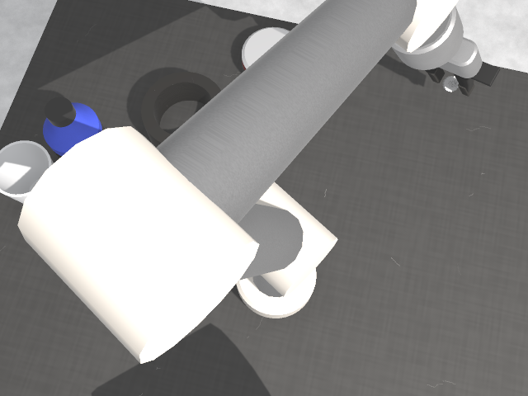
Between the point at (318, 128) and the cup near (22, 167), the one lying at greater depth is the cup near (22, 167).
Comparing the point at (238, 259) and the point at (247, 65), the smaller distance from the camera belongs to the point at (238, 259).
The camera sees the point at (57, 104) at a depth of 63.5 cm.
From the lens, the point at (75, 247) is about 23.7 cm away.
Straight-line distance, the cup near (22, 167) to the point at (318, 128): 50.5 cm.
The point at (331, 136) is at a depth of 78.1 cm.
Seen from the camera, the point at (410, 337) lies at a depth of 69.6 cm.
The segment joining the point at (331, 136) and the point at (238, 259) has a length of 54.7 cm.
